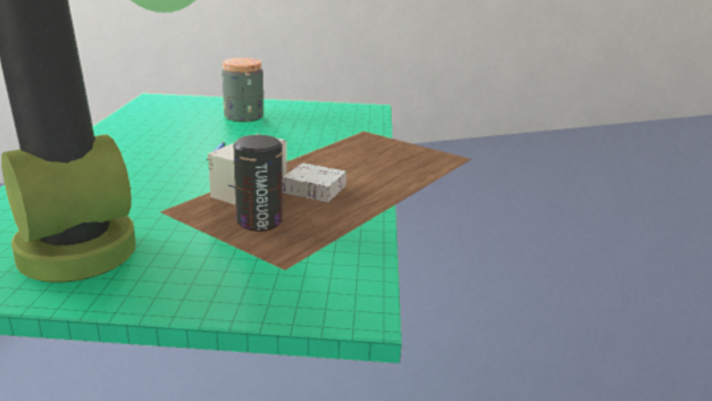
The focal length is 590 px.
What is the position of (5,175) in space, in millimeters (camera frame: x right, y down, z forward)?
(-412, -30, 679)

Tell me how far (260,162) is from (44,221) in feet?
0.865

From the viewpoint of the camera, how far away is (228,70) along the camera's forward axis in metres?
1.227

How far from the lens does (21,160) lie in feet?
2.103

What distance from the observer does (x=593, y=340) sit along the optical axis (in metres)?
2.129

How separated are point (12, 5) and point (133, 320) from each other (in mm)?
357

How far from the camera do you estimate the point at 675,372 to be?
6.552 ft

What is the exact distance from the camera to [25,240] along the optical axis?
674 mm

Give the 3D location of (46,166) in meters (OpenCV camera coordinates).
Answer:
(-0.346, -0.039, 0.647)

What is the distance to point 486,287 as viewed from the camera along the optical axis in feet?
7.904

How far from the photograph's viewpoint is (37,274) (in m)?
0.675

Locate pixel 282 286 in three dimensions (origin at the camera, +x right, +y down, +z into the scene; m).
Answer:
(-0.087, 0.101, 0.696)

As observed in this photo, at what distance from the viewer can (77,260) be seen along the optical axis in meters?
0.673

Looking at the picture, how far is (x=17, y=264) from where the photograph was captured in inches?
27.06
